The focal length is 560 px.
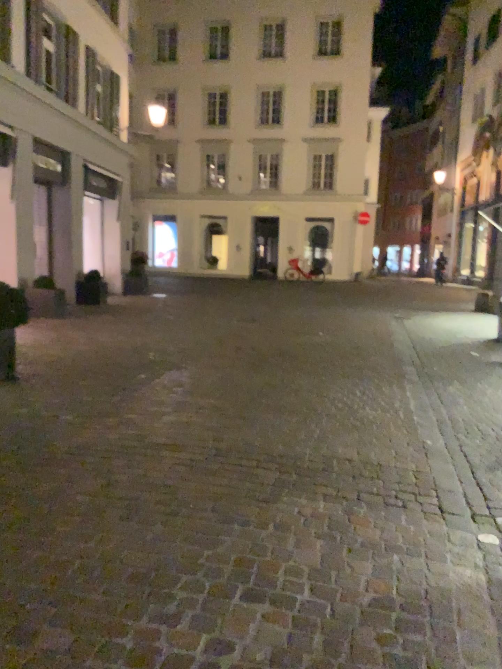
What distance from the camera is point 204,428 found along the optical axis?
162 inches

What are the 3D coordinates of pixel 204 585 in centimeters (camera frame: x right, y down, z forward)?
(-19, 104, 225)

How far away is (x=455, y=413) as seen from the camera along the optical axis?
4793 mm

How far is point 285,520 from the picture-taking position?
2.82 metres

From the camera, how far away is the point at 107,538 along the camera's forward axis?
259 centimetres

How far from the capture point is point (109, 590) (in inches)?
87.0

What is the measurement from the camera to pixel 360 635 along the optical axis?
203 cm

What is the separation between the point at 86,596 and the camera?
2.18m

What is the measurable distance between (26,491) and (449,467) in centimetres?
259

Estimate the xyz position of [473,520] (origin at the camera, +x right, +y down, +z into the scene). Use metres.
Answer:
(1.17, 1.01, 2.94)

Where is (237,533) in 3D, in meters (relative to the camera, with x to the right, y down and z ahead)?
(-0.06, 0.98, 2.67)

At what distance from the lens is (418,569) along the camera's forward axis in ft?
8.04

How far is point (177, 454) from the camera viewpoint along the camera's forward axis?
11.9ft

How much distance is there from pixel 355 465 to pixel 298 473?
16.4 inches

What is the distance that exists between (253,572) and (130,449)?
158 centimetres

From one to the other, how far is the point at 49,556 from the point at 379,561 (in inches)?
56.9
